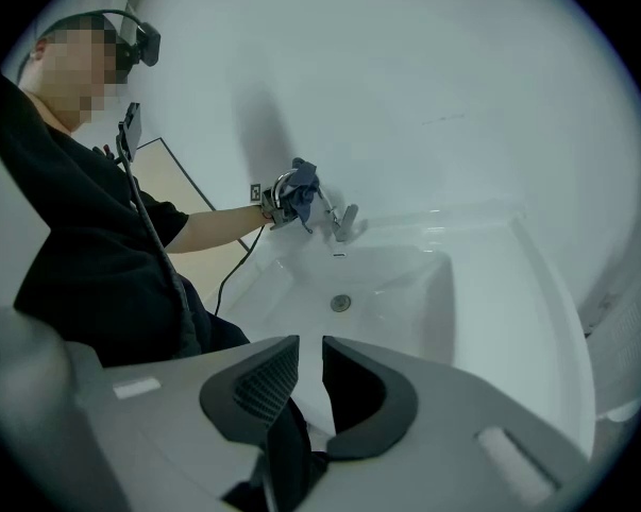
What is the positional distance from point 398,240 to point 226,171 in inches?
31.30

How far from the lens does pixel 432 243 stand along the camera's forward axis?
1.164 feet

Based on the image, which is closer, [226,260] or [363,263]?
[363,263]

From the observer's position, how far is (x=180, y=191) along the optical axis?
797mm

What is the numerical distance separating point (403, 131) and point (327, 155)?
214 mm

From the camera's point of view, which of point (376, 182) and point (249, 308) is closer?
point (376, 182)

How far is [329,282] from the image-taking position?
58.2 cm

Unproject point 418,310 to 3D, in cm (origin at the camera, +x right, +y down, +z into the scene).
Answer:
(25.1, 14.0, 36.4)

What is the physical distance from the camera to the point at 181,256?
786mm

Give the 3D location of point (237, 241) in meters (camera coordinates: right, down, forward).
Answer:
(-0.580, -0.101, 1.040)

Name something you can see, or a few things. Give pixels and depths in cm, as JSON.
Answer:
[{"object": "drain", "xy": [342, 303], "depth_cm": 50.2}]

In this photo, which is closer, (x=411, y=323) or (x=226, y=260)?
(x=411, y=323)

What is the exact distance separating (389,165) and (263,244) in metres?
0.673

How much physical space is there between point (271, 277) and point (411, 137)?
647 millimetres

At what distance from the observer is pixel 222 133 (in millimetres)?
510

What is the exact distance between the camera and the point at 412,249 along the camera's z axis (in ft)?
1.210

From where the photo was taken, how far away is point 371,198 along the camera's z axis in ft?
1.475

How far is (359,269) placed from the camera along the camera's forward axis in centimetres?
49.1
